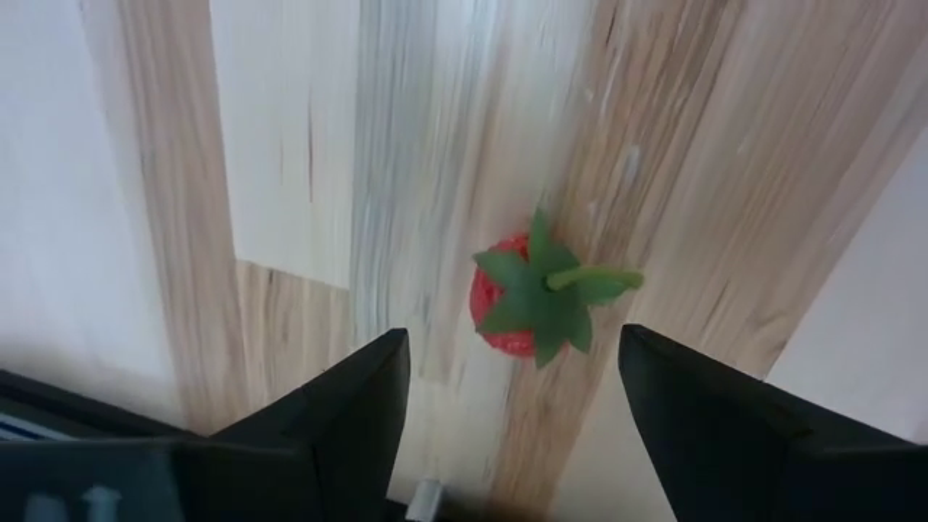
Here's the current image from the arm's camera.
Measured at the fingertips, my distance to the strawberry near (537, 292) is 1.5cm.
